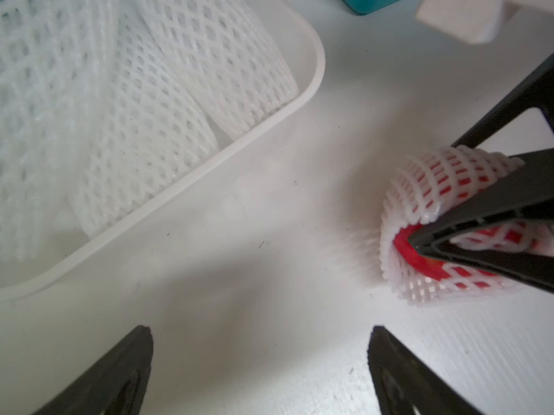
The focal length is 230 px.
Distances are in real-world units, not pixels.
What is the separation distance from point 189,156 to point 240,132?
3.3cm

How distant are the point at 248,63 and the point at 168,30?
0.05 m

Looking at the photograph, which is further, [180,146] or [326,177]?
[326,177]

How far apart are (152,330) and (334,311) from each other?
0.407 feet

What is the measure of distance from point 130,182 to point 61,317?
0.10m

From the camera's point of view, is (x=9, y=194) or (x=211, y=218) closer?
(x=9, y=194)

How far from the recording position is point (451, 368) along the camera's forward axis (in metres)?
0.17

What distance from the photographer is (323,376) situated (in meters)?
0.15

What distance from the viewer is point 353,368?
0.517 ft

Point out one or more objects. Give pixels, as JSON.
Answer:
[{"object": "tub", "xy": [188, 179]}]

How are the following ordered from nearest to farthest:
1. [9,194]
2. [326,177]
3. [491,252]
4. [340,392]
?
[9,194] → [491,252] → [340,392] → [326,177]

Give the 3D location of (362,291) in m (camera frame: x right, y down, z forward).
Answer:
(0.060, 0.057, 0.172)

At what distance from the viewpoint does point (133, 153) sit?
123mm

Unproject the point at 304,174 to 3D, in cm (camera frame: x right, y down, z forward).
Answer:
(2.2, -2.5, 19.2)

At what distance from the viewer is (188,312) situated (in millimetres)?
155

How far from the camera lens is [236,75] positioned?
14.0cm

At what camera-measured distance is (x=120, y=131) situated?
0.12m

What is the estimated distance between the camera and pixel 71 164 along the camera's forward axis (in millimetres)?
113
